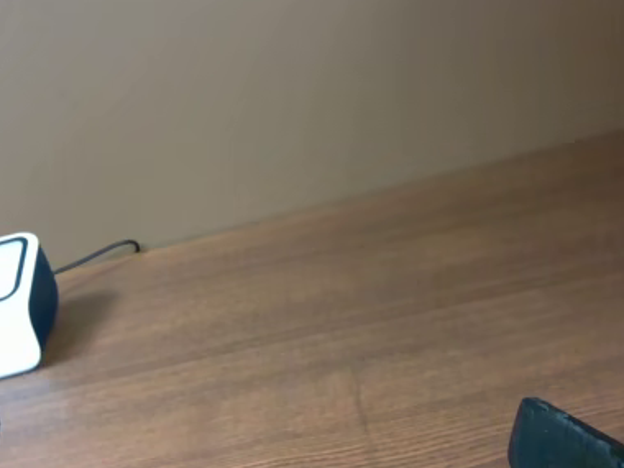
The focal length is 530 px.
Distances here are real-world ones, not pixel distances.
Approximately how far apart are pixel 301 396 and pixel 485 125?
1.356ft

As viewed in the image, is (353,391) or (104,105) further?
(104,105)

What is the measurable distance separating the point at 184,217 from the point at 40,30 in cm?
24.8

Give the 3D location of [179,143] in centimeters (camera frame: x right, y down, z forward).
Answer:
(-14.7, -10.0, 57.6)

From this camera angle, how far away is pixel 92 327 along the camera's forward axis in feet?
1.603

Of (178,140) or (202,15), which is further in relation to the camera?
(178,140)

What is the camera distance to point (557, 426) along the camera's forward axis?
87mm

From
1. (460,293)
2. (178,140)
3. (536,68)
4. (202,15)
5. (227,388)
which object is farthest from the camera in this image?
(536,68)

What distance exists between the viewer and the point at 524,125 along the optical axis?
645mm

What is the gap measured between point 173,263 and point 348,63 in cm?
28.9

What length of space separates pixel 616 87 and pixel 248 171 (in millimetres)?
434

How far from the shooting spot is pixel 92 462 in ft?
1.118

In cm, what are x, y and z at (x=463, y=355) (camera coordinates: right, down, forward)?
(10.2, 8.3, 37.7)

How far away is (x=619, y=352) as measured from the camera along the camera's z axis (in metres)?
0.357

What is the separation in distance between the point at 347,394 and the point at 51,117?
417 millimetres

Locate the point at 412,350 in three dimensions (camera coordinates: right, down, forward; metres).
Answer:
(0.070, 0.083, 0.389)

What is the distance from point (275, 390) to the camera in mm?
376

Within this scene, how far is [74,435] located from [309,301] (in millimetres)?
213

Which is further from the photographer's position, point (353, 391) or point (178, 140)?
point (178, 140)

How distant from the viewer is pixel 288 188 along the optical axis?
2.042 feet

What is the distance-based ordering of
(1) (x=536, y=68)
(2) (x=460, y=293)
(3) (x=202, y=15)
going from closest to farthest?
1. (2) (x=460, y=293)
2. (3) (x=202, y=15)
3. (1) (x=536, y=68)

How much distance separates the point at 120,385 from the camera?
16.04 inches

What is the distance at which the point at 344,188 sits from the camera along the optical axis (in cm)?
63.6
